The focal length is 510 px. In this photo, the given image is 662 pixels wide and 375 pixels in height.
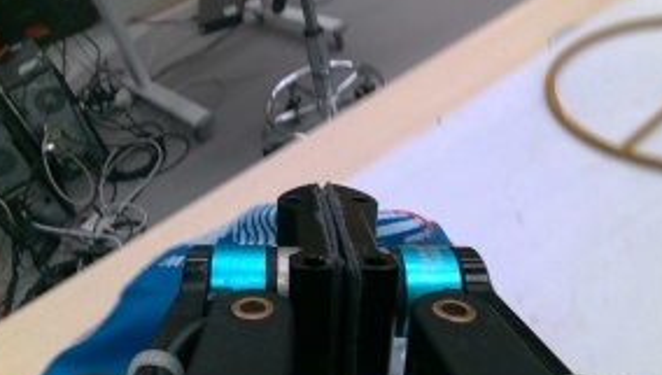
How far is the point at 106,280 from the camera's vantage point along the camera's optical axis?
1.063ft

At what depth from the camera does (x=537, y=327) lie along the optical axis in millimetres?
239

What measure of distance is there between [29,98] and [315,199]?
57.20 inches

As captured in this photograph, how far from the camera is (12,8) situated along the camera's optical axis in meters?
2.167

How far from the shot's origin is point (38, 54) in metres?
1.383

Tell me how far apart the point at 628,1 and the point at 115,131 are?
59.88 inches

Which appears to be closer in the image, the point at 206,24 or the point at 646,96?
the point at 646,96

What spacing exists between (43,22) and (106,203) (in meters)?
1.415

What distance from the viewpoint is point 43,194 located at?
125.2 centimetres

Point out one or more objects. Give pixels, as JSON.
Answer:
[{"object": "blue cap", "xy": [131, 322]}]

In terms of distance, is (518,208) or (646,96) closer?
(518,208)

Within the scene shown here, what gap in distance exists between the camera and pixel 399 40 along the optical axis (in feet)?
5.571

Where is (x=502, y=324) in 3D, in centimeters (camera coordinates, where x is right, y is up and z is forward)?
(2.3, -1.9, 7.1)

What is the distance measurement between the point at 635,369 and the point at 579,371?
21 mm

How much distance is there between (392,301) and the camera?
0.280 ft

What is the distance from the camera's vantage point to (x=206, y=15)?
207.7cm

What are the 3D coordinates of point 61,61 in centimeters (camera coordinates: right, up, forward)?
(-118.8, 55.8, 212.6)

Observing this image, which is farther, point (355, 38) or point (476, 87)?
point (355, 38)
